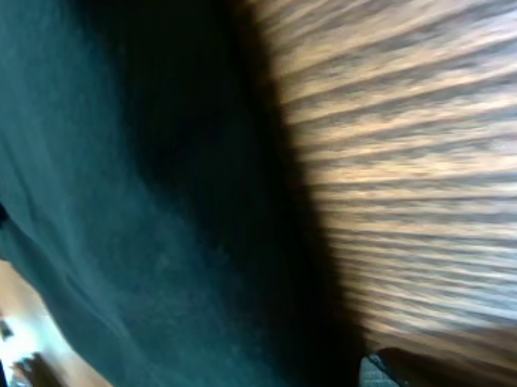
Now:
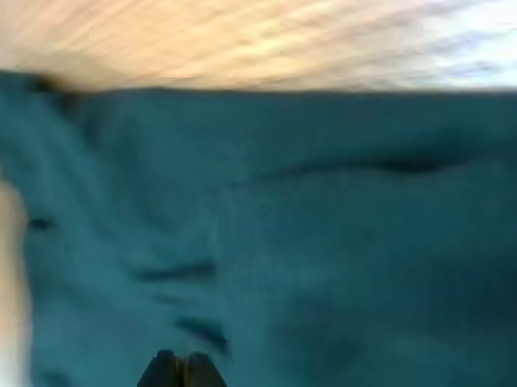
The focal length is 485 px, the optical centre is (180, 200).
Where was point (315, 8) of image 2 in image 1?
out of view
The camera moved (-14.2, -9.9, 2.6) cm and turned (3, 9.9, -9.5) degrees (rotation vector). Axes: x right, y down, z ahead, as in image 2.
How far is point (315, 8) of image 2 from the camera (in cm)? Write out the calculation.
Match in image 1: out of view, so can't triangulate
Depth ≈ 15.7 cm
